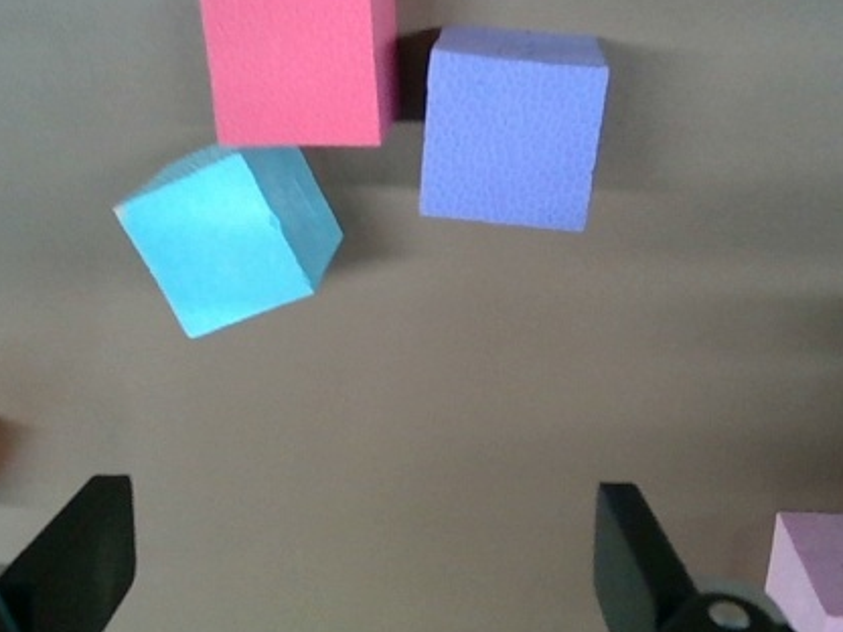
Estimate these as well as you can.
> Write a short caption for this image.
Colourful cubes below a robot gripper
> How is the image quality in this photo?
The picture is a little soft and grainy, with fairly dim lighting and blurred shadows.
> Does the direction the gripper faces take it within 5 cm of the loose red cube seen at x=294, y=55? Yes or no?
No.
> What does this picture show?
Pink, light blue, periwinkle and pale pink blocks lie on a plain grey-brown surface, with two dark gripper fingers at the bottom of the view.
